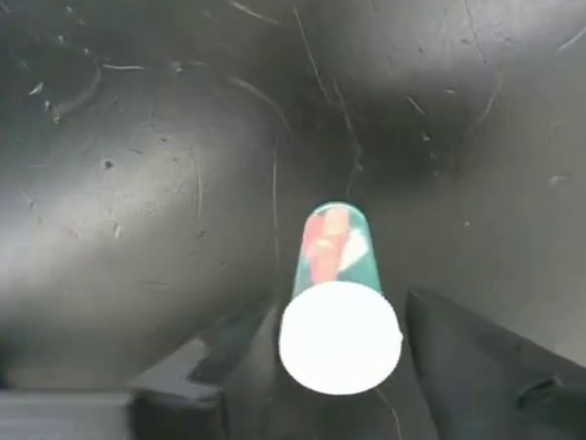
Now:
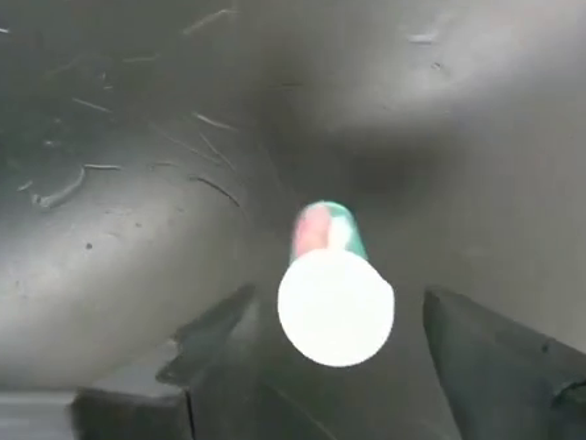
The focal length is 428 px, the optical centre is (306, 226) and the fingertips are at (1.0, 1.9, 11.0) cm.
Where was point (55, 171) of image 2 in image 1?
[69, 71]
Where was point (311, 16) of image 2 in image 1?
out of view
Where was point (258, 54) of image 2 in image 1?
out of view
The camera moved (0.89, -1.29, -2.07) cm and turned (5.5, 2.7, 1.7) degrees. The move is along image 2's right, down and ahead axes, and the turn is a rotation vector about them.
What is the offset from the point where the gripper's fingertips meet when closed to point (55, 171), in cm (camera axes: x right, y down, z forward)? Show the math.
Same point in image 1: (69, 71)
Lens distortion: small
Corrected for the turn = (69, 71) rotated by (-5.5, -2.7, -1.7) degrees = (45, 120)
Parallax in y = 120 − 171 = -51 px
Pixels from centre = 120 − 226 = -106 px
Depth = (focal length × move down − pixels from centre × move ahead) ÷ parallax = (428 × (-1.29) − (-106) × (-2.07)) ÷ (-51) = (-552.12 − 219.42) ÷ (-51) = -771.54 ÷ (-51) = 15.1 cm
Right of the camera = (x − centre x) × depth ÷ focal length = (55 − 306) × 15.1 ÷ 428 = -8.9 cm
Down from the camera = (y − centre y) × depth ÷ focal length = (171 − 226) × 15.1 ÷ 428 = -1.9 cm
From the fingertips = (right, down, depth) − fingertips = (-8.9, -1.9, 15.1) − (1.0, 1.9, 11.0) = (-9.9, -3.8, 4.1) cm
Between the fingers? no
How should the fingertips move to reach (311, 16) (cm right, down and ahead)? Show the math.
Same point in image 1: out of view, so can't triangulate
Estimated depth ≈ 13.8 cm
Right of the camera = (x − centre x) × depth ÷ focal length = (311 − 306) × 13.8 ÷ 428 = 0.2 cm
Down from the camera = (y − centre y) × depth ÷ focal length = (16 − 226) × 13.8 ÷ 428 = -6.8 cm
From the fingertips = (right, down, depth) − fingertips = (0.2, -6.8, 13.8) − (1.0, 1.9, 11.0) = (-0.8, -8.7, 2.8) cm
Between the fingers? no
